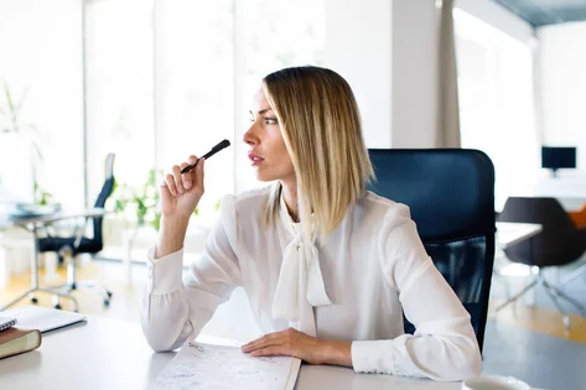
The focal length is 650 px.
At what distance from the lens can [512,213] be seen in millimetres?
4824

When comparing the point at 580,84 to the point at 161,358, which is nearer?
the point at 161,358

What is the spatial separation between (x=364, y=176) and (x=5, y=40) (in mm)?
5851

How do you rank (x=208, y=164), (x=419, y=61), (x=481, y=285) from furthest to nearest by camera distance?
(x=208, y=164)
(x=419, y=61)
(x=481, y=285)

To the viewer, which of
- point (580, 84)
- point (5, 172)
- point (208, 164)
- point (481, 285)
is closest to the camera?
point (481, 285)

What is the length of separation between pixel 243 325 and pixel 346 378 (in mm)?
1100

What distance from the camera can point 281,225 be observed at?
142 cm

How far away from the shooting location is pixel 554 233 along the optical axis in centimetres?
470

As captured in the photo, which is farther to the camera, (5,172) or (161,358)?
(5,172)

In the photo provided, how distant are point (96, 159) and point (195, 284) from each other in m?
6.11

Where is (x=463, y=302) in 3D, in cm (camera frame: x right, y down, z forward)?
(43, 27, 165)

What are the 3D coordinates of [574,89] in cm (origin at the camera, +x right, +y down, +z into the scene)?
(390, -146, 917)

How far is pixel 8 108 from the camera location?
20.4ft

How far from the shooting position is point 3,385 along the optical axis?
1006 mm

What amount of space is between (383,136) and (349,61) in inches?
26.2

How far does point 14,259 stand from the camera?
246 inches

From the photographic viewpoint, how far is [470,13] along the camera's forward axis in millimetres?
6968

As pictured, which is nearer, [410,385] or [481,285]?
[410,385]

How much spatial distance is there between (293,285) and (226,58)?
533 centimetres

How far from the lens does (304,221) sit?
1339mm

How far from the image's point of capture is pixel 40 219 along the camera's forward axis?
443 centimetres

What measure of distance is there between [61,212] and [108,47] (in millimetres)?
2869

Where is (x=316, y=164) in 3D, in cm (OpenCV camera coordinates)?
(5, -6, 136)
